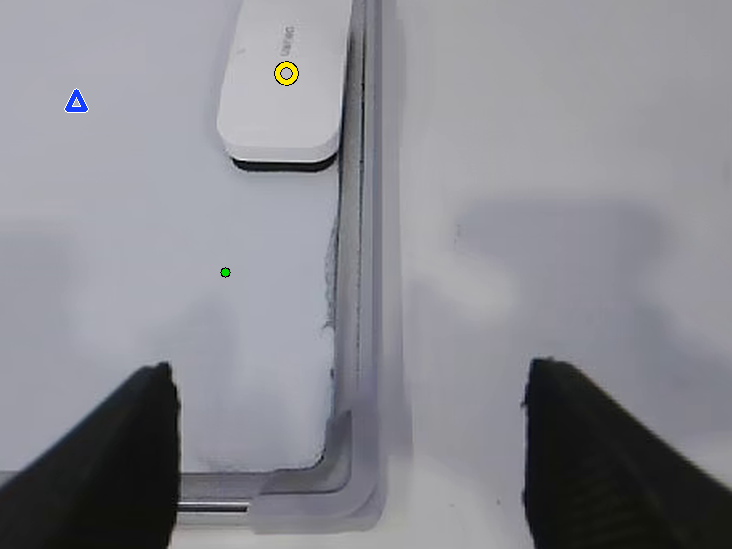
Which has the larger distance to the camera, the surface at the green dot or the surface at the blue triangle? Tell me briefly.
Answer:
Probably the surface at the blue triangle.
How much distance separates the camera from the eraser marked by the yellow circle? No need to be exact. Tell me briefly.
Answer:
40 centimetres from the camera.
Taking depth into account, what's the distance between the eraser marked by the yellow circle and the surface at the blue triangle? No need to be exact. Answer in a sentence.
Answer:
That's roughly 13 centimetres.
